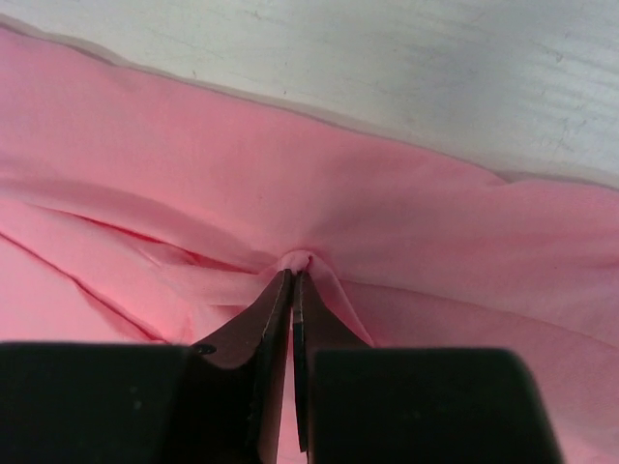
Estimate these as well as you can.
Point (141, 191) and point (601, 389) differ in depth, and the closer of them is point (601, 389).
Point (198, 67) appears at a camera distance of 5.6 inches.
The depth at point (428, 335) is 5.7 inches.
Between point (250, 372) and point (367, 15), the one that comes first in depth is point (250, 372).
The distance between the lens and point (90, 434) is 1.2 inches.
A straight line from point (141, 191) to point (601, 389) would be 7.7 inches long.
